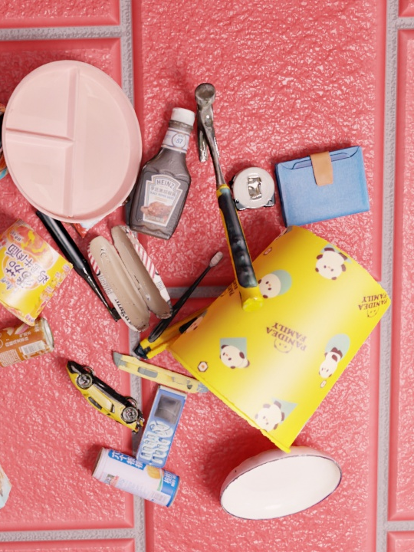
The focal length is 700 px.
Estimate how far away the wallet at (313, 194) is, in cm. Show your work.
Endpoints: (279, 196), (365, 177)
Physical size ≈ 13.4 cm
Apparent size = √((365 - 279)² + (196 - 177)²) = 88 px
Distance from the camera = focal length × physical size / apparent size = 700 × 13.4 / 88 = 106.6 cm
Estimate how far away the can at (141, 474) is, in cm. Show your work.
Endpoints: (96, 461), (176, 493)
Physical size ≈ 13.7 cm
Apparent size = √((176 - 96)² + (493 - 461)²) = 86 px
Distance from the camera = focal length × physical size / apparent size = 700 × 13.7 / 86 = 111.5 cm
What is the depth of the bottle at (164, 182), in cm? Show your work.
Endpoints: (193, 111), (143, 233)
Physical size ≈ 20.0 cm
Apparent size = √((193 - 143)² + (233 - 111)²) = 132 px
Distance from the camera = focal length × physical size / apparent size = 700 × 20.0 / 132 = 106.1 cm
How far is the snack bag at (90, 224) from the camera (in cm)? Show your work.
Endpoints: (72, 226), (128, 200)
Physical size ≈ 9.5 cm
Apparent size = √((128 - 72)² + (226 - 200)²) = 62 px
Distance from the camera = focal length × physical size / apparent size = 700 × 9.5 / 62 = 107.3 cm
